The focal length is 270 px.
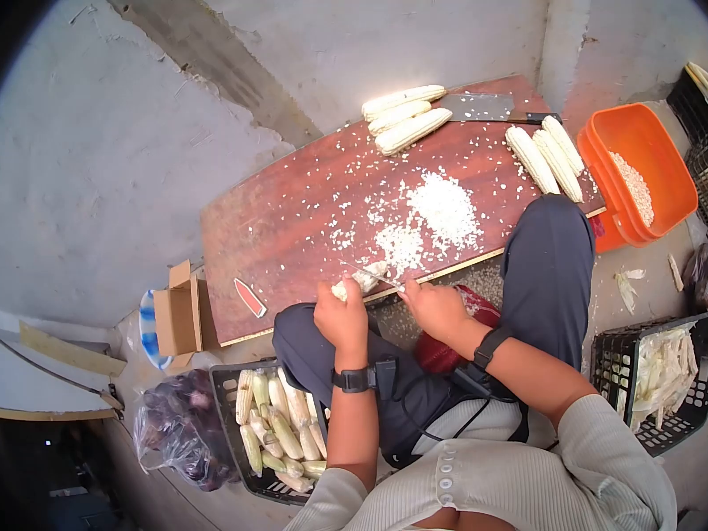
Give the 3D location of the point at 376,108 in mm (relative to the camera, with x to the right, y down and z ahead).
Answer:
(44, -347, 527)

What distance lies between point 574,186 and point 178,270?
47.75 inches

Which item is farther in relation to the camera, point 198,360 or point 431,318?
point 198,360

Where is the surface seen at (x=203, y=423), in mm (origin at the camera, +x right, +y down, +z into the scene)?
(-538, 548, 722)

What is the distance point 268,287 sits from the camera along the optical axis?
0.594m

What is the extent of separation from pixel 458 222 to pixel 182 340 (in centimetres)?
96.5

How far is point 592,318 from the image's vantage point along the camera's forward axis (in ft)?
1.887

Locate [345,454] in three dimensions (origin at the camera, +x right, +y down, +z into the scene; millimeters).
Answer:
(-17, 284, 335)

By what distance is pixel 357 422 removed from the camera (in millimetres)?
357

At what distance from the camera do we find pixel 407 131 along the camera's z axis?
502mm

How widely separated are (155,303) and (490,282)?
3.850ft

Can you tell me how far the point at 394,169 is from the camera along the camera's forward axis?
53.9 centimetres

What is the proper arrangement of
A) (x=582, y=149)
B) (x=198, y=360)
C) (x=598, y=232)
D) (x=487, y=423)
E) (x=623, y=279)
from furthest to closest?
1. (x=198, y=360)
2. (x=623, y=279)
3. (x=598, y=232)
4. (x=582, y=149)
5. (x=487, y=423)

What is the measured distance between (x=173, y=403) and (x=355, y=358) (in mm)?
835

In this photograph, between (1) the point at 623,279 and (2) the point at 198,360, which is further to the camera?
(2) the point at 198,360

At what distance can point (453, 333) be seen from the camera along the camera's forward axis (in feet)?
1.197

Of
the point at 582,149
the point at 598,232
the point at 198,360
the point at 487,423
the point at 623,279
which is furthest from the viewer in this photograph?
the point at 198,360

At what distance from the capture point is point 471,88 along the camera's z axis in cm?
50.1

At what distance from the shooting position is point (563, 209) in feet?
1.024

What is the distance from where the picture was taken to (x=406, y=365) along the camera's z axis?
481 mm

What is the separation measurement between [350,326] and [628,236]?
0.620 m

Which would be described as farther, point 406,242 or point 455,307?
point 406,242

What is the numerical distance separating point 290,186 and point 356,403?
485 millimetres
